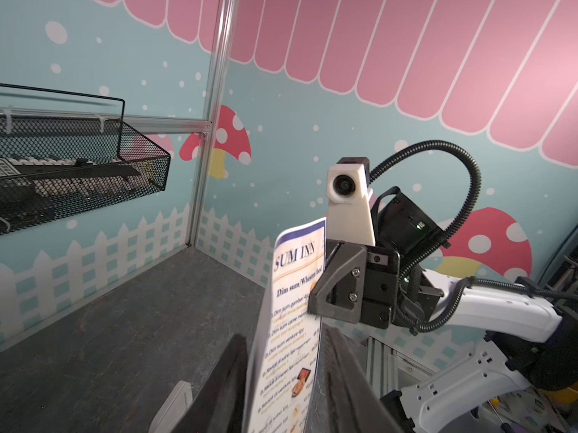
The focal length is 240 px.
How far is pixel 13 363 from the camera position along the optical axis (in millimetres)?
456

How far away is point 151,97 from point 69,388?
0.608m

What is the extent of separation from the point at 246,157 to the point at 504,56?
0.677m

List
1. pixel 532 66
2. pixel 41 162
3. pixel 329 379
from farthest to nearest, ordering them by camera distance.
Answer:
pixel 532 66
pixel 41 162
pixel 329 379

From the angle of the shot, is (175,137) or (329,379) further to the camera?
(175,137)

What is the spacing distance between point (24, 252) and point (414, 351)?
1.022 m

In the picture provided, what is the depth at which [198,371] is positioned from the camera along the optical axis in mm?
554

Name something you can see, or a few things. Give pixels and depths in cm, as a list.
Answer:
- sheet (293,300): 16.0 cm

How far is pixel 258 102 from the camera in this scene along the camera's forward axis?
73.9cm

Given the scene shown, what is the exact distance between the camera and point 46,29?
383 mm

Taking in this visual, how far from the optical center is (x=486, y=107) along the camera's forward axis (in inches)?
21.68

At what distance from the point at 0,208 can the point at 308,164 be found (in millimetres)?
622

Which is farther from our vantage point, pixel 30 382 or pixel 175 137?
pixel 175 137

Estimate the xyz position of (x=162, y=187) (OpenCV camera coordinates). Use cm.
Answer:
(-27.8, -6.1, 52.0)

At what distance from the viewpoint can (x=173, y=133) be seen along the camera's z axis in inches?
27.77

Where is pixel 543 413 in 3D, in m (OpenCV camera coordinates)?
(0.706, 0.512, 0.706)

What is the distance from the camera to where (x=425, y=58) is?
0.565 meters

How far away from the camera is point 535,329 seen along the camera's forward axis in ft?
1.148
